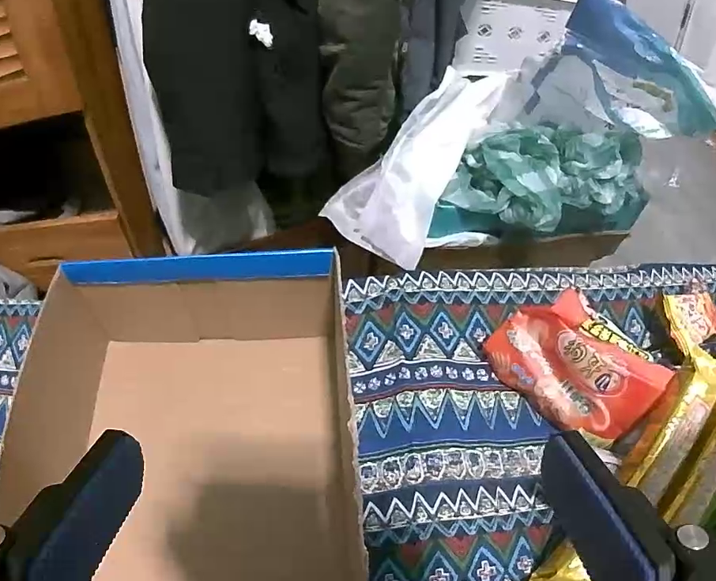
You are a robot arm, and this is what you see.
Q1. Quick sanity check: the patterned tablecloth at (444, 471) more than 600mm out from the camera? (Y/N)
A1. N

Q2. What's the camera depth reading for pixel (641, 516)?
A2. roughly 70mm

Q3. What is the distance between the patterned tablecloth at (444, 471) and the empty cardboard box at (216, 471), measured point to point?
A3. roughly 175mm

